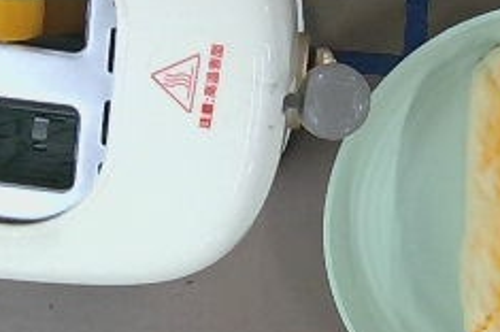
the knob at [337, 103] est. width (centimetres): 2.2
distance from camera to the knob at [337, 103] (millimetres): 313
